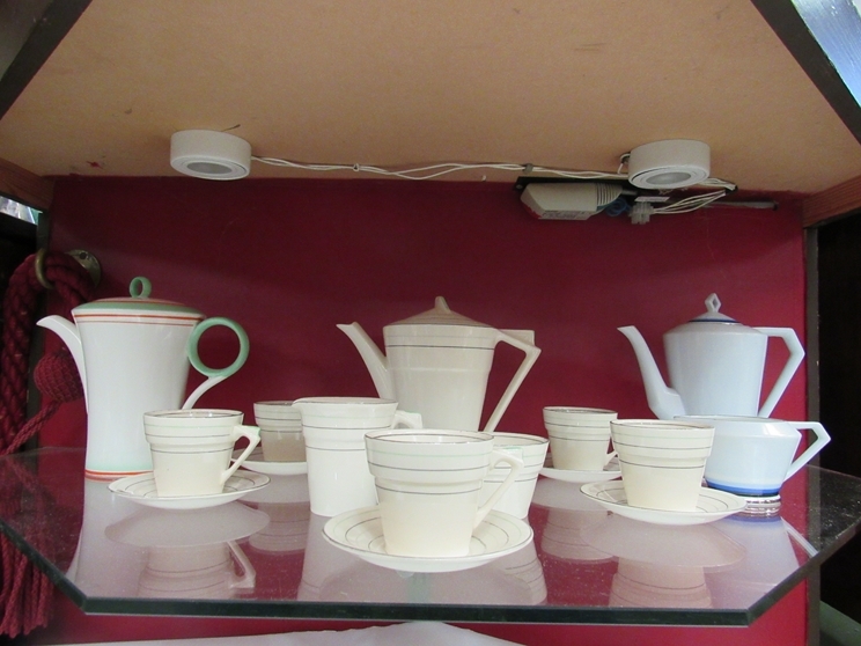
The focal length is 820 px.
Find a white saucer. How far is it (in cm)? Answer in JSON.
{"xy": [372, 542], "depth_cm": 48.2}
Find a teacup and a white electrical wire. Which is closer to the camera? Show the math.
Teacup: pixel (433, 487), depth ≈ 46.0 cm
White electrical wire: pixel (525, 169), depth ≈ 76.9 cm
Compare the depths: 46.0 < 76.9
Closer to the camera: teacup
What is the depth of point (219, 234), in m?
0.830
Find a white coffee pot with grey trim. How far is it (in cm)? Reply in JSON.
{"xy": [714, 366], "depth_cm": 73.6}
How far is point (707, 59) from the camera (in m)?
0.572
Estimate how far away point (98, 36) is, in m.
0.557
